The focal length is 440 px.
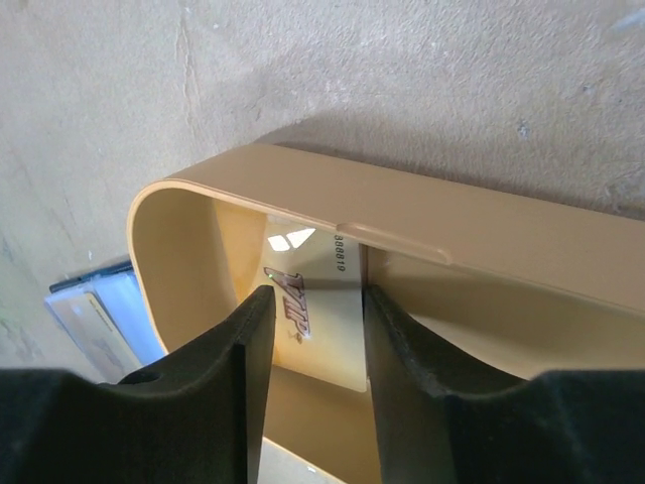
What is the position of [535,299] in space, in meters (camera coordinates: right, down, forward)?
(0.059, 0.016, 0.120)

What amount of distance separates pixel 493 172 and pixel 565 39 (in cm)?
3.4

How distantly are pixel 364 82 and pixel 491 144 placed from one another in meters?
0.039

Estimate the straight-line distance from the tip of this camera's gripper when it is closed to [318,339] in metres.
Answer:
0.023

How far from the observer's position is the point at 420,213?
99 mm

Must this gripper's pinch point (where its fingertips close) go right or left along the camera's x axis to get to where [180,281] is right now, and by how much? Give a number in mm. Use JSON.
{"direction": "left", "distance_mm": 51}

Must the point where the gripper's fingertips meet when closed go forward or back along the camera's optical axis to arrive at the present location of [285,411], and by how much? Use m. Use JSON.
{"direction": "forward", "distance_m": 0.025}

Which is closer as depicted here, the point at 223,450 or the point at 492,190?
the point at 223,450

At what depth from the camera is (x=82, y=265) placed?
0.929 feet

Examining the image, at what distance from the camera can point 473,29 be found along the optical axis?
4.04 inches

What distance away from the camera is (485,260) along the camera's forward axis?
0.082 meters

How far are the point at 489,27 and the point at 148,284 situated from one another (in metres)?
0.129

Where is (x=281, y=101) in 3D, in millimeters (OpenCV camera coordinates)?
(-13, -45, 141)

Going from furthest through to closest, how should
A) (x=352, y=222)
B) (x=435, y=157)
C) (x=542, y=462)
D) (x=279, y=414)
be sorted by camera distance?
1. (x=279, y=414)
2. (x=435, y=157)
3. (x=352, y=222)
4. (x=542, y=462)

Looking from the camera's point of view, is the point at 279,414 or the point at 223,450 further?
the point at 279,414

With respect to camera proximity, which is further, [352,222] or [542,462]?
[352,222]

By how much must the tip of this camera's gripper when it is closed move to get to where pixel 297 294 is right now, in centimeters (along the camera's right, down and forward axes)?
(-0.8, 0.1, 0.6)

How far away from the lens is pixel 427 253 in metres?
0.087

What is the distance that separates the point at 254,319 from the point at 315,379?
78 mm

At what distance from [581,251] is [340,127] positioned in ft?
0.249

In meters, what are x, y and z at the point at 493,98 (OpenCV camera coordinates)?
(0.042, -0.035, 0.107)

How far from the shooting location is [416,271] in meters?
0.135

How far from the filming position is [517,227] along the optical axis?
9.4 centimetres

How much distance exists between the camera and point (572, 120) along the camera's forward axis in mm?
100

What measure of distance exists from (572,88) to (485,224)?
3.7cm

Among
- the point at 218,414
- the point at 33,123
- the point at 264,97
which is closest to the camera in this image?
the point at 218,414

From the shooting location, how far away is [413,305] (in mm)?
142
